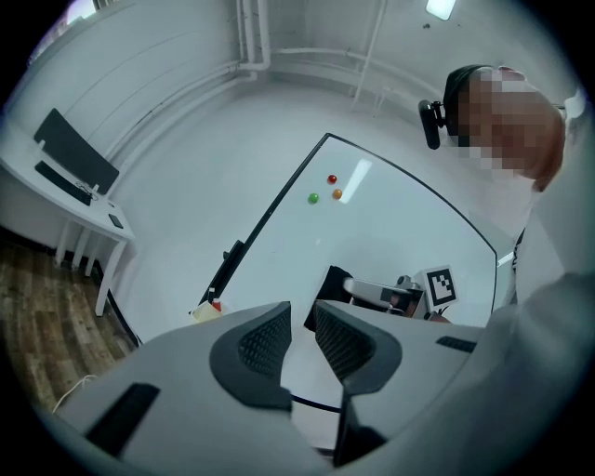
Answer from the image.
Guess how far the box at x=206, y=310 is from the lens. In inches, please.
10.4 inches
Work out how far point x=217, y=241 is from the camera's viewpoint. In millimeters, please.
379 millimeters
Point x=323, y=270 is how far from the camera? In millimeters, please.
361 millimeters
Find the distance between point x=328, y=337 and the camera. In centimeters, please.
9.0 centimeters
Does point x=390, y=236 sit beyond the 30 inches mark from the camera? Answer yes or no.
No
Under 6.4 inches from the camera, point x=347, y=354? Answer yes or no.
Yes
